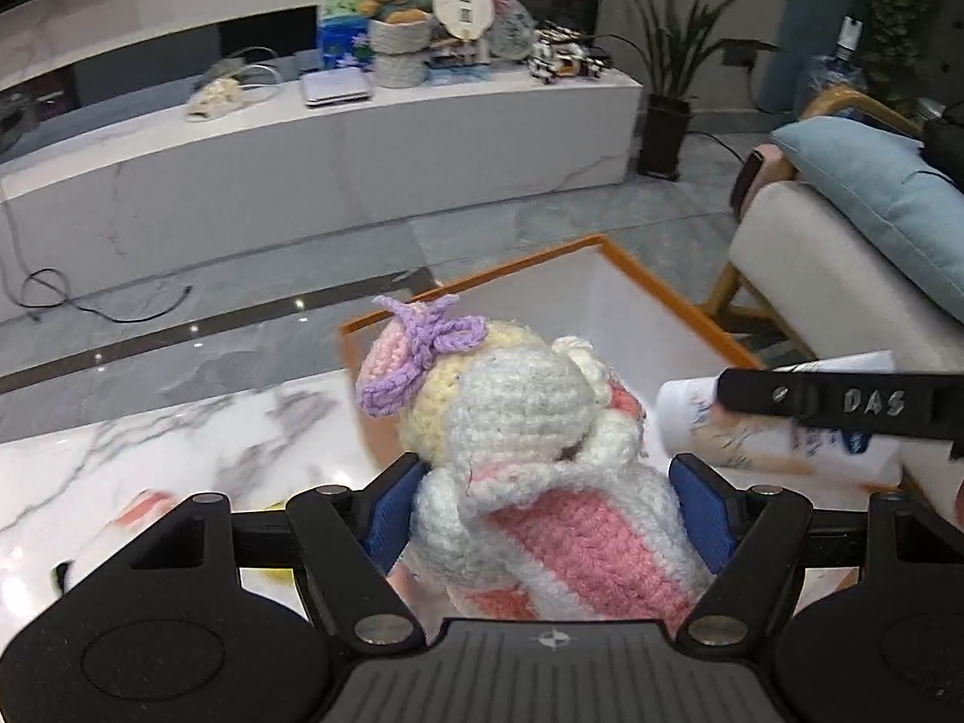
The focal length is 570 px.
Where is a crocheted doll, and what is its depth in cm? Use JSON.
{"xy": [536, 511], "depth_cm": 10.9}
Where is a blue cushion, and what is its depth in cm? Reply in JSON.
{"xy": [904, 205], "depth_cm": 59.6}
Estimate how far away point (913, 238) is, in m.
0.580
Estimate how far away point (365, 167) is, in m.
1.197
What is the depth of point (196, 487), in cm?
35.3
